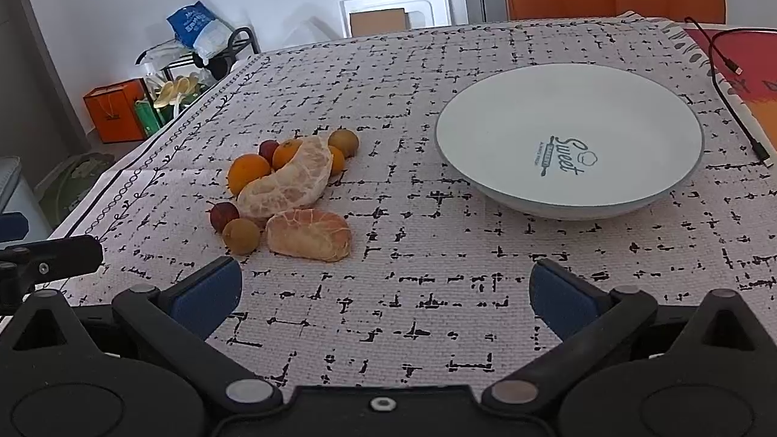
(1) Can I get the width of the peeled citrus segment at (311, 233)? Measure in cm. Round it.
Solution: My estimate is 3 cm.
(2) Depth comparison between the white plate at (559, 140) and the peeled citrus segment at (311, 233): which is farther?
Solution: Looks like the white plate.
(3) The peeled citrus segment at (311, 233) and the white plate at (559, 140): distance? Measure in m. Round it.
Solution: roughly 0.21 m
